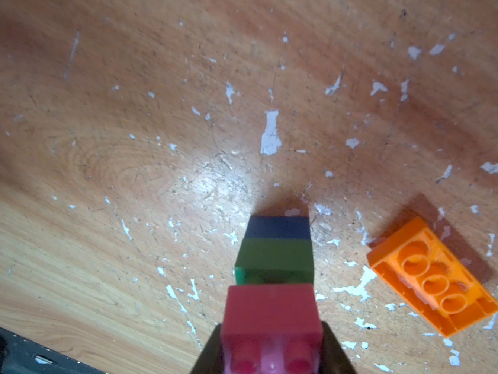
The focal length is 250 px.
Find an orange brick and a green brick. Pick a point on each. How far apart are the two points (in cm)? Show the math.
Orange brick: pixel (431, 277), depth: about 12.4 cm
Green brick: pixel (273, 262), depth: about 9.9 cm
Offset in the image plane: about 8.0 cm
Depth offset = 12.4 - 9.9 = 2.5 cm
Total distance = sqrt(offset in the image plane^2 + depth offset^2) = sqrt(8.0^2 + 2.5^2) = 8.4 cm
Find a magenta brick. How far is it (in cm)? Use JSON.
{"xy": [272, 312], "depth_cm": 8.0}
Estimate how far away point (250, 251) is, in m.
0.105
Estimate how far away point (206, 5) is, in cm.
9.9
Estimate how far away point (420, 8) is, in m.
0.093
